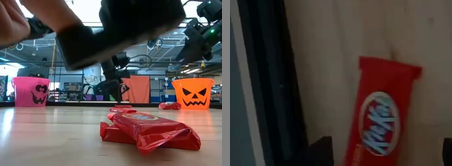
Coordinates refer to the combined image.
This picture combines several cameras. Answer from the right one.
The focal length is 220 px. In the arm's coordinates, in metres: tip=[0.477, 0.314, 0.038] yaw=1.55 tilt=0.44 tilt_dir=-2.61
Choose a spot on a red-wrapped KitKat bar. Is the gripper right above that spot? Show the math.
Red-wrapped KitKat bar: pixel (376, 124)
Where the gripper would land: (397, 145)
Error right in the image ≈ -0.011 m
Error up in the image ≈ 0.011 m
Image right, in the arm's axes = (cos(yaw), sin(yaw)) = (cos(1.55), sin(1.55)) = (0.021, 1.000)
Image up, in the arm's axes = (-sin(yaw), cos(yaw)) = (-1.000, 0.021)
Move = error right * image right + error up * image up = -0.011 * (0.021, 1.000) + 0.011 * (-1.000, 0.021) = (-0.011, -0.011) m
Target = tip + move = (0.477, 0.314) + (-0.011, -0.011) = (0.466, 0.303) m
Distance to move = sqrt((-0.011)^2 + (-0.011)^2) = 0.016 m
Lined up (within 0.02 m)? 0.016 < 0.02, so yes
